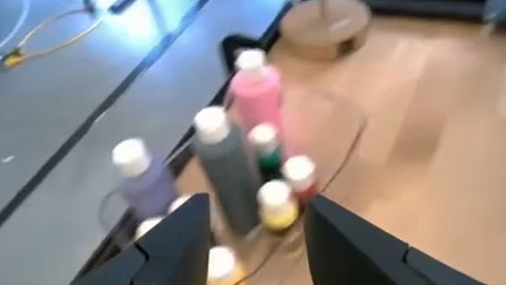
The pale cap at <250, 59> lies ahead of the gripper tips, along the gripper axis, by 0.315 m.
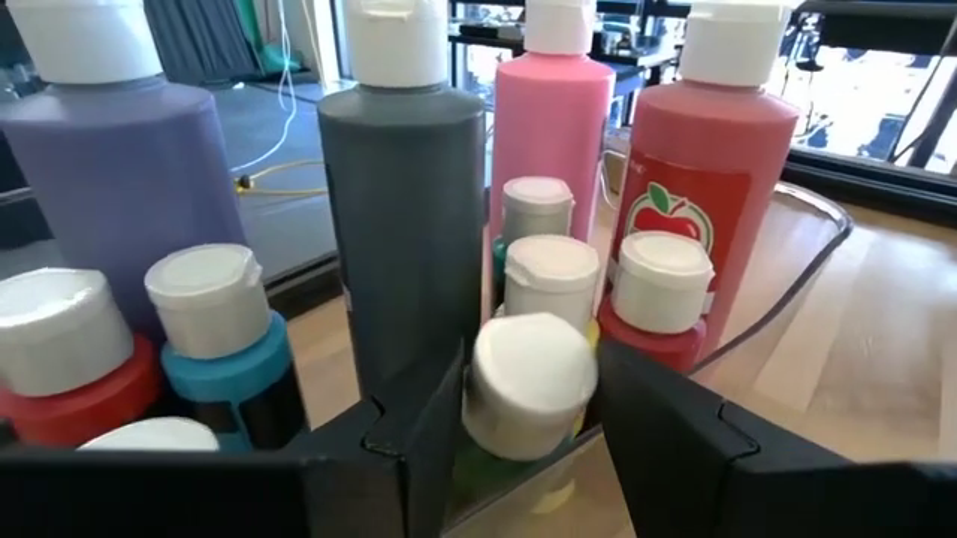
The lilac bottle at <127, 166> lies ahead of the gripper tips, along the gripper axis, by 0.028 m.
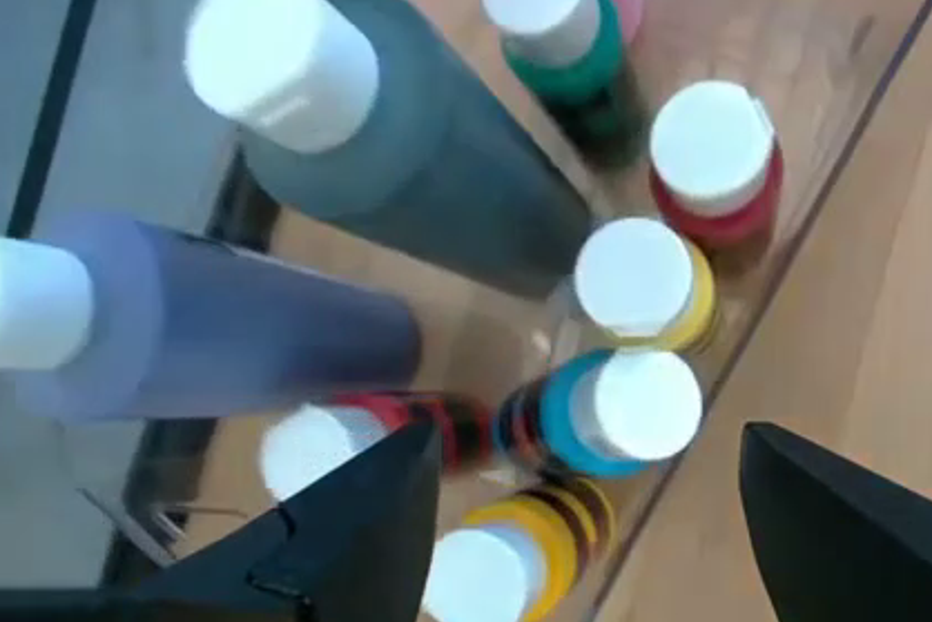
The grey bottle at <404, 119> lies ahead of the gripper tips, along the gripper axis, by 0.051 m.
